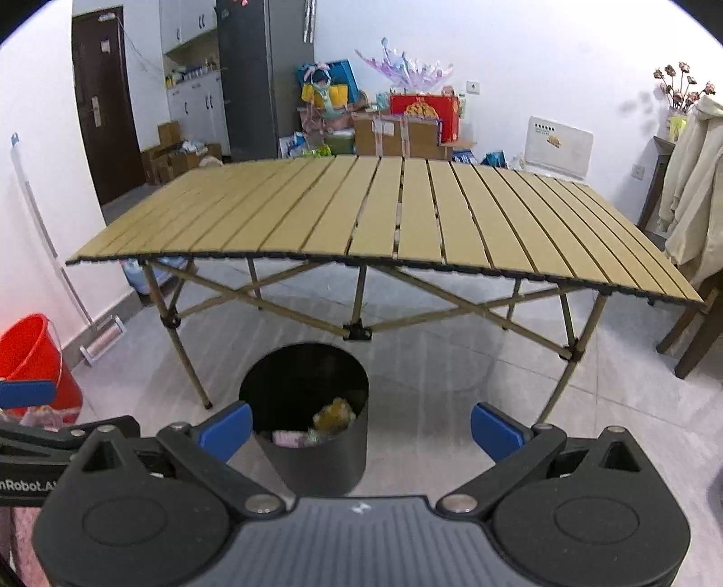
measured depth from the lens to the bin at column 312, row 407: 71 centimetres
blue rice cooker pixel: Not in the image
